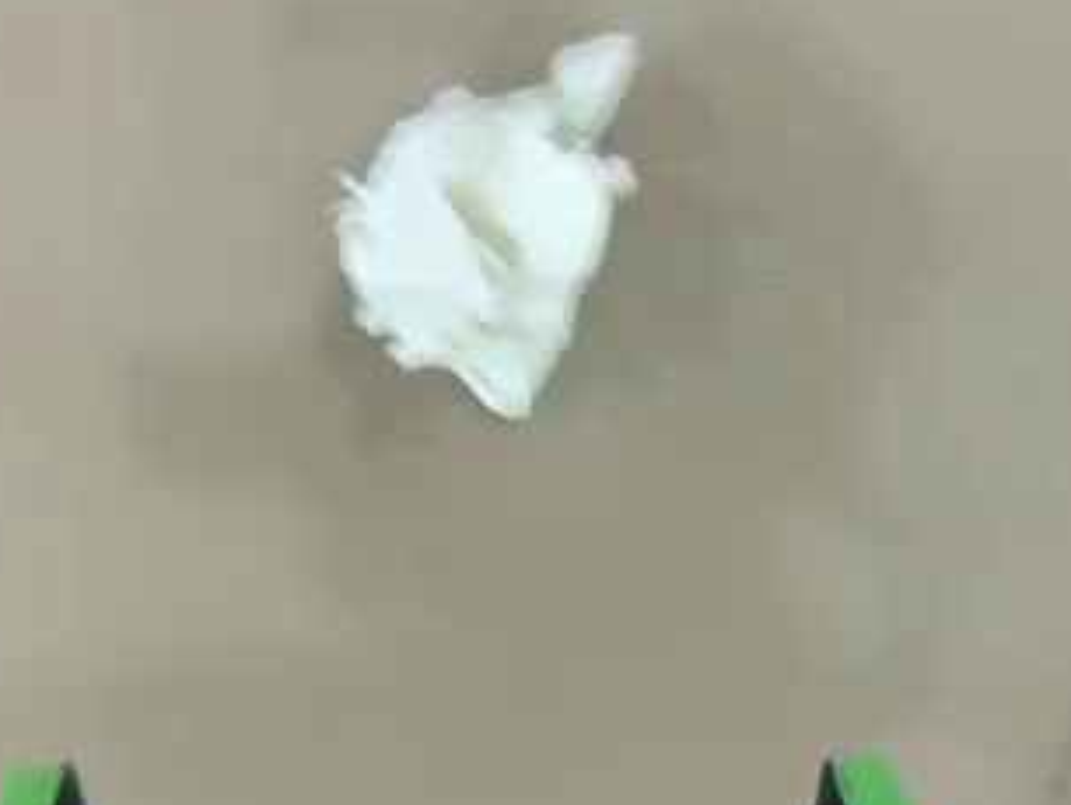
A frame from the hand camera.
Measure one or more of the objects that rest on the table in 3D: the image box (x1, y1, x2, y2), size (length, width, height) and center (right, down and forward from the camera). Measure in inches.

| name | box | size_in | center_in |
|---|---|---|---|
| crumpled white tissue | [336, 32, 637, 420] | [3.0, 1.9, 1.1] | [-0.4, -1.5, 9.8] |

